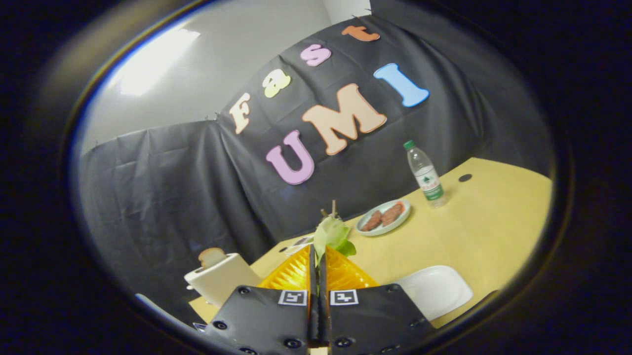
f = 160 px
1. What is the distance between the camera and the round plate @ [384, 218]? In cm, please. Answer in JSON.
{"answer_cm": 51.4}
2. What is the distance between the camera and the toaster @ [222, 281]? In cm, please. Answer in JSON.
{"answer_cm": 30.9}
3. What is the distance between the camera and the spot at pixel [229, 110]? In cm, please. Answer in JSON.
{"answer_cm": 114.6}
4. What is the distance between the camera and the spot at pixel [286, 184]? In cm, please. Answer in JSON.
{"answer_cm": 103.9}
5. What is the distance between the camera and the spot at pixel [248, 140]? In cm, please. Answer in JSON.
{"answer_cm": 111.2}
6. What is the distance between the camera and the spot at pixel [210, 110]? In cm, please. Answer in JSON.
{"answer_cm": 118.6}
